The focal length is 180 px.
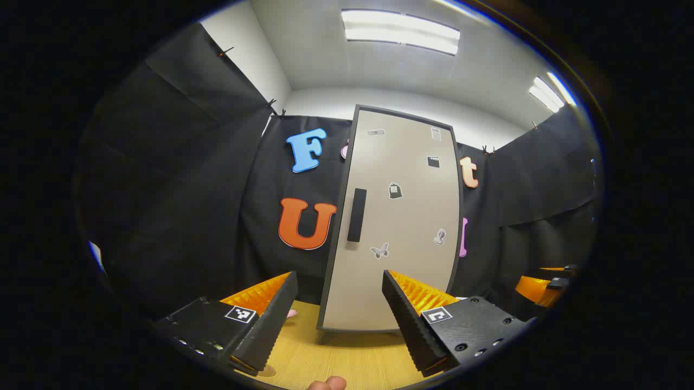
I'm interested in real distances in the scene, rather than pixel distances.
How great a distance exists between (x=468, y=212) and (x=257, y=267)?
4.504 ft

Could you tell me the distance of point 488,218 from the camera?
858 mm

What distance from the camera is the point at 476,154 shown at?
989 mm

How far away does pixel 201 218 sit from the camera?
628 millimetres

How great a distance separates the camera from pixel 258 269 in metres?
0.835

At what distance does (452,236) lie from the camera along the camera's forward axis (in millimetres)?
429

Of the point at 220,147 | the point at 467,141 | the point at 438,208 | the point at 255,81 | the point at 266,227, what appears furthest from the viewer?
the point at 467,141

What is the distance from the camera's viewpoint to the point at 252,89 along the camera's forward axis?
2.447 ft

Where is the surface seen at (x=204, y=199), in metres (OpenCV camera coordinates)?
(-0.694, 0.017, 0.648)

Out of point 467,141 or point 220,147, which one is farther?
point 467,141

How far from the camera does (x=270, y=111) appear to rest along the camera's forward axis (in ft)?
3.273

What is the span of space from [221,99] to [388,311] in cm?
120.0

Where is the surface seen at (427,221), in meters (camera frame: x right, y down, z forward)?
(0.229, 0.082, 0.441)

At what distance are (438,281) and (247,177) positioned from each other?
110.5 centimetres

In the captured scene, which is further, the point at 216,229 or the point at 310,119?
the point at 310,119

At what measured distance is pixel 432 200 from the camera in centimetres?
45.8

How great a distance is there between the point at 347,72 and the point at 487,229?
2.263 m

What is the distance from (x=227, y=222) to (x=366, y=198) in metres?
0.797

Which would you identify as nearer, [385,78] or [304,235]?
[304,235]

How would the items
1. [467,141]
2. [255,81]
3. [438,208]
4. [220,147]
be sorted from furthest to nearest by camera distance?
[467,141] > [255,81] > [220,147] > [438,208]

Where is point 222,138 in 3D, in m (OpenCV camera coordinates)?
(-0.644, -0.338, 0.690)

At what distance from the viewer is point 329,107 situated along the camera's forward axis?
171.3cm

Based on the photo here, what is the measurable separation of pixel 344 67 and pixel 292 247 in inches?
83.68
